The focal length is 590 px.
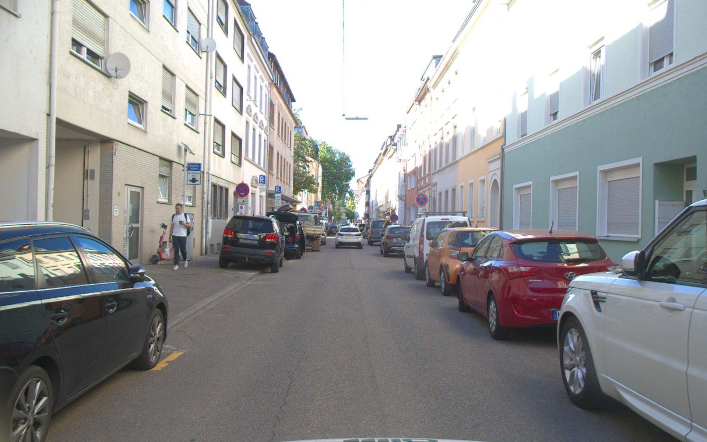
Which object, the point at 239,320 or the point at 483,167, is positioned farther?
the point at 483,167

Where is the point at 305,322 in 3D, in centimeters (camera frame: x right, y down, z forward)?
(-83, 155, 916)

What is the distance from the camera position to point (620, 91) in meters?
13.4

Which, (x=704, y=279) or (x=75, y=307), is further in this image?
(x=75, y=307)

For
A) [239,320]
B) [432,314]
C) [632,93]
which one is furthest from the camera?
[632,93]

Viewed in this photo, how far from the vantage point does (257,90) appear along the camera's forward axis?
38.5 m

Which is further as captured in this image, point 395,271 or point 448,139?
point 448,139

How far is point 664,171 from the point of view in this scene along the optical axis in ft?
38.9

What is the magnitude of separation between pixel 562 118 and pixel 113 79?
1219cm

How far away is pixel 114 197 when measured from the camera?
15.1m

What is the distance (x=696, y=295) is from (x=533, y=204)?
16.3 m

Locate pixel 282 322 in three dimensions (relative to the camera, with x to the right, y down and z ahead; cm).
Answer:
(-117, 154, 912)

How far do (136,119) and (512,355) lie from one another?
46.1 feet

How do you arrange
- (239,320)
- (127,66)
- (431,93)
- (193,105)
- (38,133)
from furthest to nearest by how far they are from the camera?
(431,93) > (193,105) > (127,66) > (38,133) > (239,320)

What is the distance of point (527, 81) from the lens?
67.4 feet

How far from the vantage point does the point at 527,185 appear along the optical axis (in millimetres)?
20141

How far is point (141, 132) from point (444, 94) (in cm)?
2482

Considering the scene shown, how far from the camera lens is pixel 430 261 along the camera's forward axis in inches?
595

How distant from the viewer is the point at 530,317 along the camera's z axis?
766 cm

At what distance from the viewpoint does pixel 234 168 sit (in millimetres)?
30899

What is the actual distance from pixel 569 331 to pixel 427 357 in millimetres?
1912

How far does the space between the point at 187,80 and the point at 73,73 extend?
29.9ft

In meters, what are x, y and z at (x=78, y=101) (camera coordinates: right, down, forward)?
(-6.07, -2.39, 12.87)
